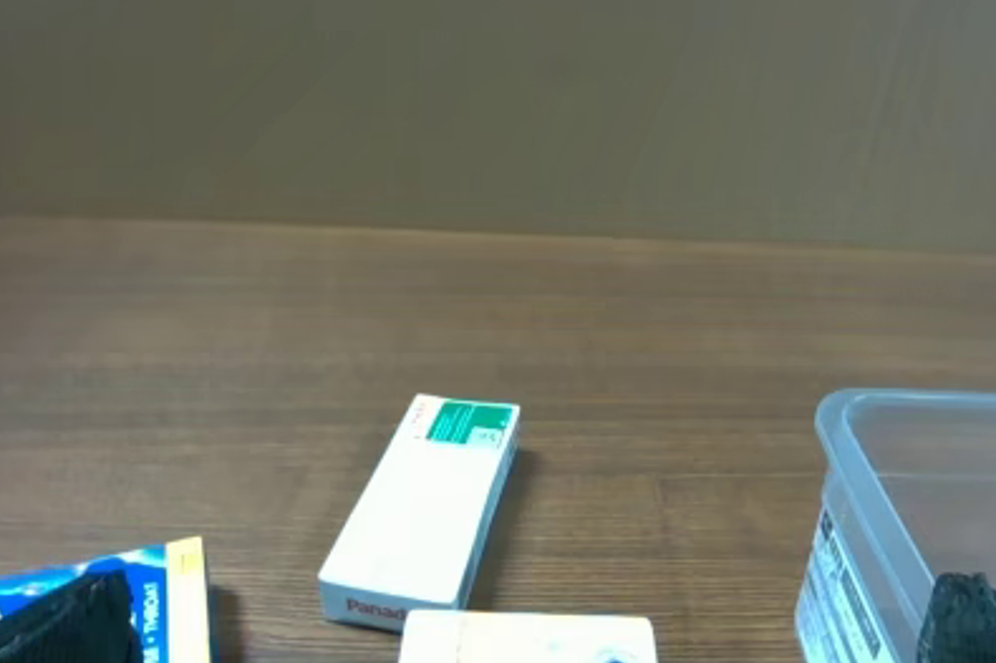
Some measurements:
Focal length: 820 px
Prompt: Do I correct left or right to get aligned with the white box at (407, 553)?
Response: It's left for the white box at (407, 553).

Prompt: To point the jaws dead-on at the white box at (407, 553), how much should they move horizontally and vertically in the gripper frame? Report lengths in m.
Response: You'd move 0.046 m left and 0.135 m down.

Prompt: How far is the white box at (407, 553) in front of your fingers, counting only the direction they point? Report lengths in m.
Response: About 0.162 m, forward only.

